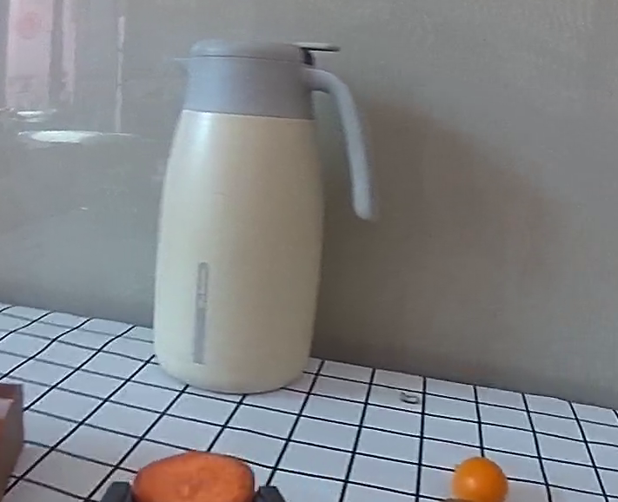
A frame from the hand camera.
[request] Check whether the distance from the camera to the spot at pixel column 25, row 157 exceeds 900 mm. (yes/no)
[reply] no
[request] Estimate depth: the spot at pixel column 29, row 495.
[reply] 342 mm
[request] How far does the spot at pixel column 25, row 157 sit from the spot at pixel column 29, row 495?
[reply] 423 mm
